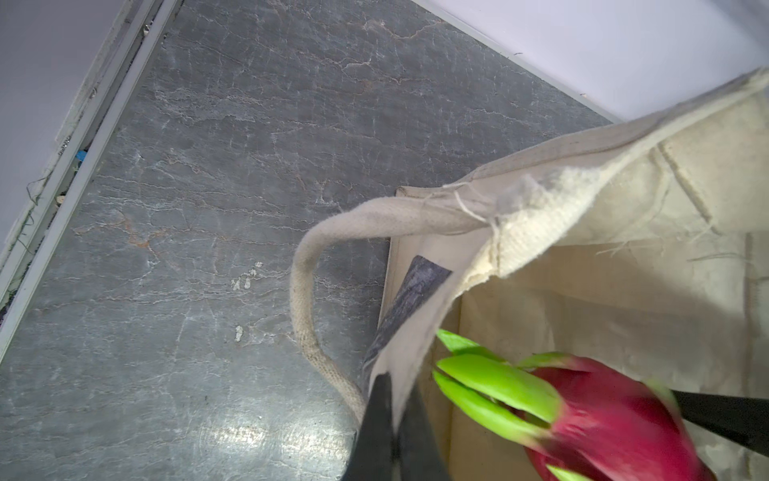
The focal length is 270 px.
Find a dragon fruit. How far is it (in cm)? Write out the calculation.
Position in the image: (596, 425)
Edges: (447, 396), (692, 443)
Size in pixels = √((692 - 447)² + (443 - 396)²) = 249 px
Actual size ≈ 13.1 cm
Distance from the camera = focal length × actual size / size in pixels = 270 × 13.1 / 249 = 14.2 cm
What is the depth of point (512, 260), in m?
0.08
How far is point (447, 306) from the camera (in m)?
0.08
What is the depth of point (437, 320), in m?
0.08
